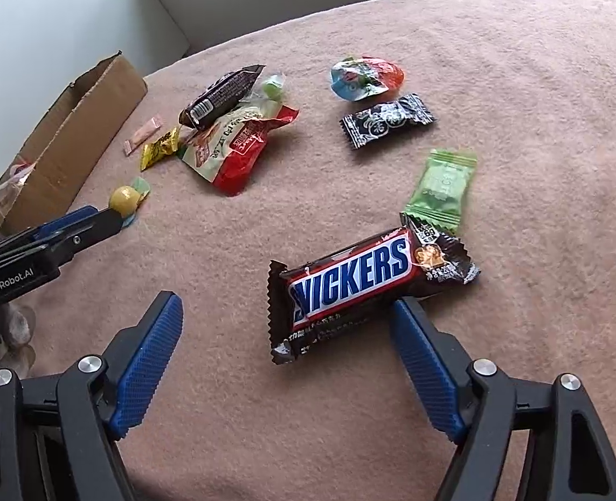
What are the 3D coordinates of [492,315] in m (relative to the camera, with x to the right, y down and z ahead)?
(0.069, 0.026, 0.110)

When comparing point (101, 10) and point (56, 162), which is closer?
point (56, 162)

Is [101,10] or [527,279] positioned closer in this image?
[527,279]

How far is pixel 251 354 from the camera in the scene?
5.53 inches

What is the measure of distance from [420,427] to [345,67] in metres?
0.195

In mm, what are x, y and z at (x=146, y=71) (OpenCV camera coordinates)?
(-367, -401, 612)

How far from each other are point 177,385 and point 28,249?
0.377ft

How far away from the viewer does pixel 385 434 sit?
0.347 feet

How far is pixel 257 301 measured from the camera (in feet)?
0.500

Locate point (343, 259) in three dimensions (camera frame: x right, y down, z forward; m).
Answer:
(0.013, 0.003, 0.121)

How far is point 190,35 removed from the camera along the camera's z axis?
0.700 meters

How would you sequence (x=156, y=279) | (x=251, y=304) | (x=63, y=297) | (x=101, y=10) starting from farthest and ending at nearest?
1. (x=101, y=10)
2. (x=63, y=297)
3. (x=156, y=279)
4. (x=251, y=304)

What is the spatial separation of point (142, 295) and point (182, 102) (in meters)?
0.202

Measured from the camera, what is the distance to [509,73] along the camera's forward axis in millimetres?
157

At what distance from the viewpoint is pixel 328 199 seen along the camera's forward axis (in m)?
0.164

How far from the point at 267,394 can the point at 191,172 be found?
0.163 meters

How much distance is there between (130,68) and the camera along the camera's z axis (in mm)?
305

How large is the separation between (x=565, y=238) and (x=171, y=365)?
19.1cm

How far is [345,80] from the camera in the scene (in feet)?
0.591

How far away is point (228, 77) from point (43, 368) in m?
0.274

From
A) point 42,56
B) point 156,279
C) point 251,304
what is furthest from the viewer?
point 42,56

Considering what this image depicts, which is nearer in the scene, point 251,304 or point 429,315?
point 429,315

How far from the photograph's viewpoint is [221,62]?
295 millimetres
